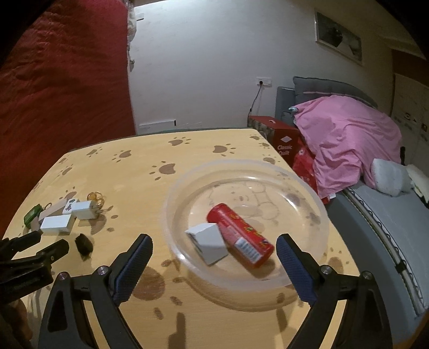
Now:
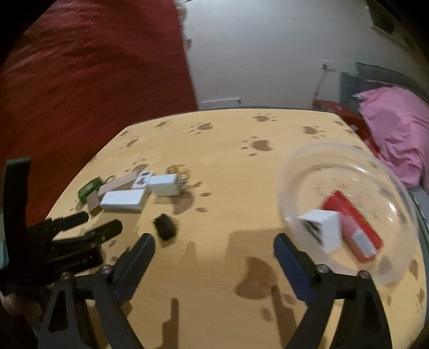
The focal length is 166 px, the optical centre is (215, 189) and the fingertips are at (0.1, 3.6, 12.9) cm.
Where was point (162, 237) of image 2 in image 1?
[81, 253]
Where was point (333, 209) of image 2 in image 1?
[214, 222]
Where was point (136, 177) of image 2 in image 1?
[65, 204]
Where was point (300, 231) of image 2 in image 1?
[183, 243]
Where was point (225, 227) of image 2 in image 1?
[126, 243]
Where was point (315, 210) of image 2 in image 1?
[201, 224]
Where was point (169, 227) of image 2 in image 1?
[85, 244]
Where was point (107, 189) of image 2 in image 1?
[45, 214]
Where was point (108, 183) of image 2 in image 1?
[47, 209]
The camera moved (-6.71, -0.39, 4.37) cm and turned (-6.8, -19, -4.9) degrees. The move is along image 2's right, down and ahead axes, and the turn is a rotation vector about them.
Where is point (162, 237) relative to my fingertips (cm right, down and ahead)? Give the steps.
Match in image 1: (81, 253)
Lens distortion: too large to triangulate
Depth by eye ≈ 18.1 cm
Right of the camera ≈ -6.1 cm
Down from the camera ≈ 5.6 cm
From the fingertips = (right, down, depth) − fingertips = (-6.1, 5.6, 18.1) − (0.1, 3.6, 12.9) = (-6.2, 2.0, 5.2) cm
Between the fingers? no
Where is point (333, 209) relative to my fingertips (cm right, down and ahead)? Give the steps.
Match in image 1: (214, 222)
Lens distortion: too large to triangulate
Depth by eye ≈ 14.8 cm
Right of the camera ≈ 12.9 cm
Down from the camera ≈ 2.2 cm
From the fingertips = (right, down, depth) − fingertips = (12.9, 2.2, 14.8) − (0.1, 3.6, 12.9) = (12.8, -1.4, 1.9) cm
Between the fingers? no
